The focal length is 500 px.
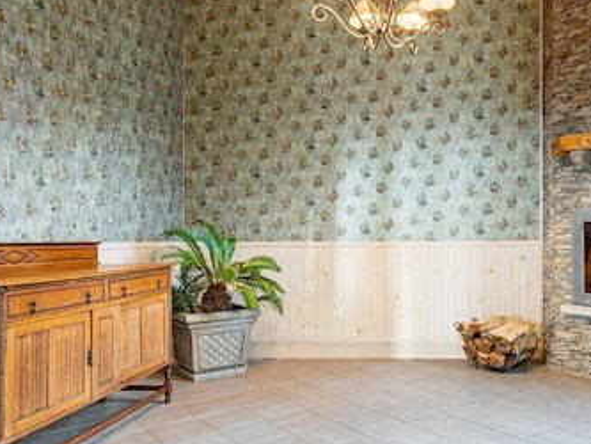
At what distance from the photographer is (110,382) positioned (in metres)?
2.91

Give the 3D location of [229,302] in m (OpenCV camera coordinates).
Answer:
(-0.51, 0.67, 4.29)

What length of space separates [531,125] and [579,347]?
1.99 m

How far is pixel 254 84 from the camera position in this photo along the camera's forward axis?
486 centimetres

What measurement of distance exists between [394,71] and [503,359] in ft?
8.93

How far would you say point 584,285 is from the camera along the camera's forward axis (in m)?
3.70

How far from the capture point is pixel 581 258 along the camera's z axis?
147 inches

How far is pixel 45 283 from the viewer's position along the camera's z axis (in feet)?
7.98

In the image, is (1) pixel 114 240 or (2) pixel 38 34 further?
(1) pixel 114 240

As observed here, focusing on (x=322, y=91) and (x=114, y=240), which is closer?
(x=114, y=240)

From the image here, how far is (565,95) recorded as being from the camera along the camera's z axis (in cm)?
386

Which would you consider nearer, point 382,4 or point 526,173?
point 382,4

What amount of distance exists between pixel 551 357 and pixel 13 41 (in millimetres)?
4357

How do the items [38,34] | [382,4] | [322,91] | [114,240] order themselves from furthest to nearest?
[322,91], [114,240], [38,34], [382,4]

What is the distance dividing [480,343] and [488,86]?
231 centimetres

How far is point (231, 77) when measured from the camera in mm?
4908

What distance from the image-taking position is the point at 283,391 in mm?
3657

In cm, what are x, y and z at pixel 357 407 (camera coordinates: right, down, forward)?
(42, 121, 322)

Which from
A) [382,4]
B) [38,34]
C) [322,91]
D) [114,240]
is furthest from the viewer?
[322,91]

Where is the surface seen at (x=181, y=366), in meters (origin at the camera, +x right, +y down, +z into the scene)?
(-0.87, 1.17, 4.22)

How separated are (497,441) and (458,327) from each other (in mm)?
1742

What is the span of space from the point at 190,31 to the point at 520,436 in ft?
14.6

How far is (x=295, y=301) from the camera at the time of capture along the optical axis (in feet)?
15.6
